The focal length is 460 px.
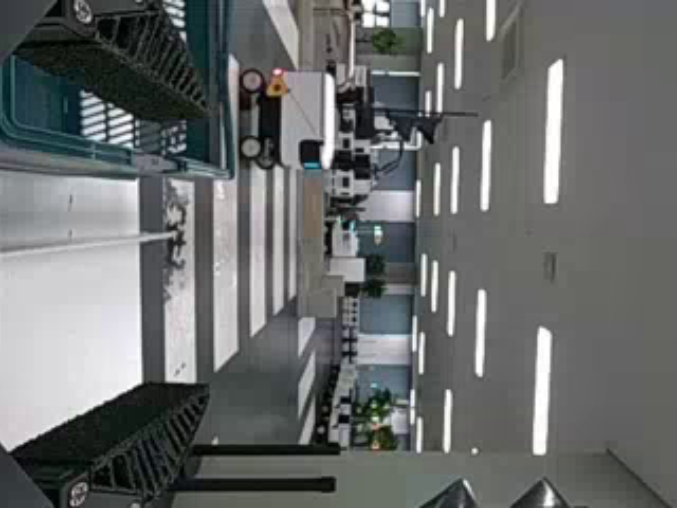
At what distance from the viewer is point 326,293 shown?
683.4 cm

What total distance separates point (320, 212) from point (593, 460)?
5539 millimetres

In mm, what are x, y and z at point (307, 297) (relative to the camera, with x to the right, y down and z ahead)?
(-424, 627, 6713)

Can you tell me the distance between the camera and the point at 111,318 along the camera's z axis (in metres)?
0.565

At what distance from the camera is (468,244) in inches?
287.03

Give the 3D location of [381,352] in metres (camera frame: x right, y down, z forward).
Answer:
(1.259, 2.799, 13.010)

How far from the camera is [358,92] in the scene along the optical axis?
8541 millimetres

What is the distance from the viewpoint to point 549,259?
4.043 metres

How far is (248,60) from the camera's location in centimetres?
385.5

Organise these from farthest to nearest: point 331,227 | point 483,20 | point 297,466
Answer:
point 331,227 → point 483,20 → point 297,466

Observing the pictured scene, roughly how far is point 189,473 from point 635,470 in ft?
8.727

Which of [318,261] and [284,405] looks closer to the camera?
[284,405]

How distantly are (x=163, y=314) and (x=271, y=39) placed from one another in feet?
10.888

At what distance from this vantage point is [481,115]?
6.595 meters

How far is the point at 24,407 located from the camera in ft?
1.411

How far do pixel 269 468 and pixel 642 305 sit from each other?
2.491 m

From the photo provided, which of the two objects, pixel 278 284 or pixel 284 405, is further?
pixel 284 405

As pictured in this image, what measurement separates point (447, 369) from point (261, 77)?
21.976ft

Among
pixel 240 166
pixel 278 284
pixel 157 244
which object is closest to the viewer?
pixel 157 244

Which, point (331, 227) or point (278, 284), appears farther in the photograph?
point (331, 227)

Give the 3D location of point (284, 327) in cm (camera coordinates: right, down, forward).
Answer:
(-64.6, 89.8, 573.5)

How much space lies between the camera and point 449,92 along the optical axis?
9.005 m

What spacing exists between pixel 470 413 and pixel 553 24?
5395mm
